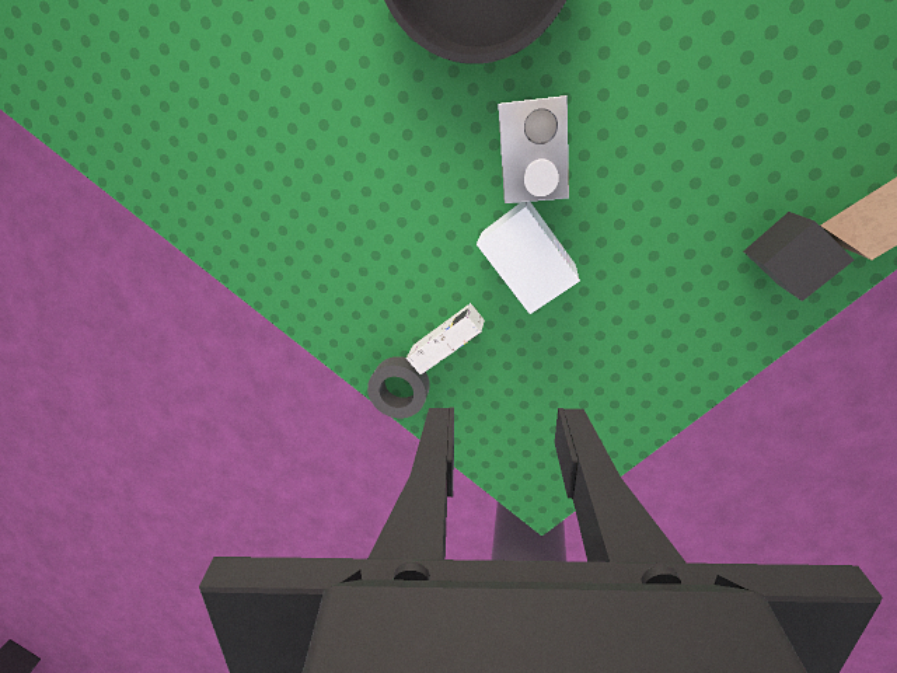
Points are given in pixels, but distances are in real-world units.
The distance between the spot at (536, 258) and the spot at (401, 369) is 15.9 cm.
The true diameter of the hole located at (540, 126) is 2.2 cm.
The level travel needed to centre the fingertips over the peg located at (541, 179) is 3.3 cm.
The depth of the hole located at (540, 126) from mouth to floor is 3.1 cm.
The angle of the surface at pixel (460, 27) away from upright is 90°.
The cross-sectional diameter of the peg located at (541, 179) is 2.2 cm.
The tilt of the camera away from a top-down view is 24°.
